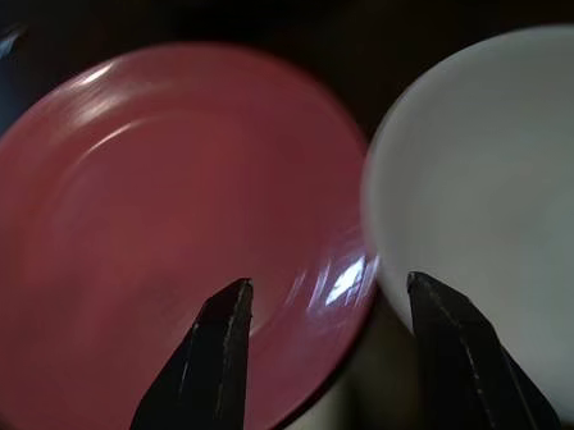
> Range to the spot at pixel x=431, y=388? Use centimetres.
9.0 centimetres.
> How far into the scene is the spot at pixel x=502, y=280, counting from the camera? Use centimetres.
20.1 centimetres.
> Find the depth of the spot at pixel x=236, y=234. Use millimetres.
240 millimetres.
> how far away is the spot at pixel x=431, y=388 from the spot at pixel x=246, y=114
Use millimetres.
196 millimetres.
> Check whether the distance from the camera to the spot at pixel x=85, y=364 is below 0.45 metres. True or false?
True.
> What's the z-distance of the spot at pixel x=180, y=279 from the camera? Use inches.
9.3 inches.
